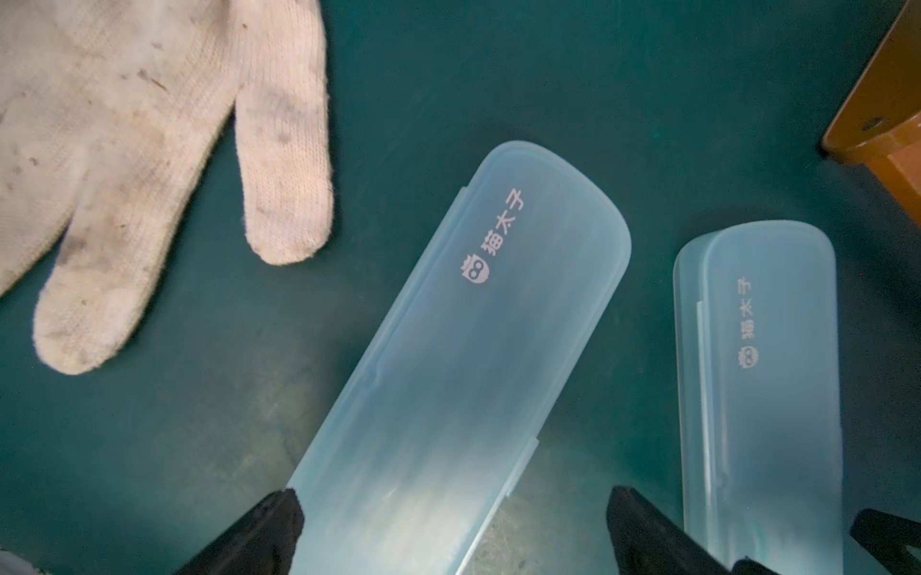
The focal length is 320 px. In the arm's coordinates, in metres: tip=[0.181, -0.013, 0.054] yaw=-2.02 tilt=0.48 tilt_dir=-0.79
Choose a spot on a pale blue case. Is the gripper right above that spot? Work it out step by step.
Pale blue case: at (414, 462)
Spot straight below the gripper: (443, 441)
Gap right in the image ≈ -0.011 m
Gap up in the image ≈ -0.007 m
Image right, in the arm's axes = (cos(yaw), sin(yaw)) = (cos(-2.02), sin(-2.02)) = (-0.434, -0.901)
Image up, in the arm's axes = (-sin(yaw), cos(yaw)) = (0.901, -0.434)
Move = gap right × image right + gap up × image up = -0.011 × (-0.434, -0.901) + (-0.007) × (0.901, -0.434) = (-0.002, 0.013) m
New position = tip + move = (0.181, -0.013) + (-0.002, 0.013) = (0.179, 0.000) m
Length of the move = √((-0.002)² + 0.013²) = 0.013 m
Lined up (within 0.02 m)? 0.013 < 0.02, so yes
